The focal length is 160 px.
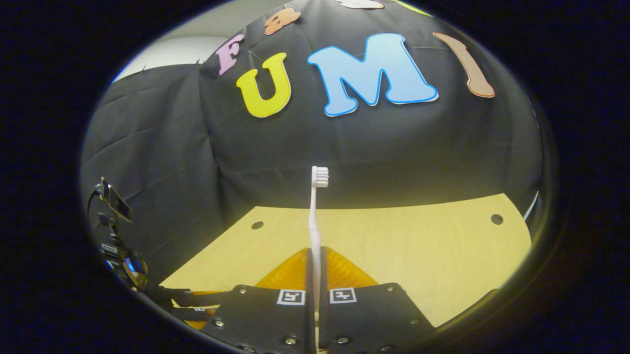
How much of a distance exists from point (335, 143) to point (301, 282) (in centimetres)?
46.3

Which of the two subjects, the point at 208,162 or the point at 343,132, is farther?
the point at 208,162

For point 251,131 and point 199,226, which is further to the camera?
point 199,226

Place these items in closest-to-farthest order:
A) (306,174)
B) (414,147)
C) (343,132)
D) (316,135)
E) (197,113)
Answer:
(414,147) < (343,132) < (316,135) < (306,174) < (197,113)

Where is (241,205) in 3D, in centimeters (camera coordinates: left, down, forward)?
(48.0, 17.6, 93.1)

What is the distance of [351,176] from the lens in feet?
1.68

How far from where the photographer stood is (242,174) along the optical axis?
777 millimetres

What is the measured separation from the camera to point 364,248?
0.36 m

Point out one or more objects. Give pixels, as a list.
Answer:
- toothbrush (315, 221)
- bench (443, 255)

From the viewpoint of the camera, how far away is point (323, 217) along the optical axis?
1.790 feet

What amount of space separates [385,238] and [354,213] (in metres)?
0.17

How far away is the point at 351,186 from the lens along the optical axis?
531 mm

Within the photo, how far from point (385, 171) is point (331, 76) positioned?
37.7 cm

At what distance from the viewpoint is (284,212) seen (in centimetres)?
63.3

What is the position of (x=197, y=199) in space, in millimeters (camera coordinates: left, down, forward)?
(683, 116, 723)

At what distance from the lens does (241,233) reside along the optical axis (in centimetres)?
52.7

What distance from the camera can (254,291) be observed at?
6.4cm

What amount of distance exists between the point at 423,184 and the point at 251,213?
2.325 ft
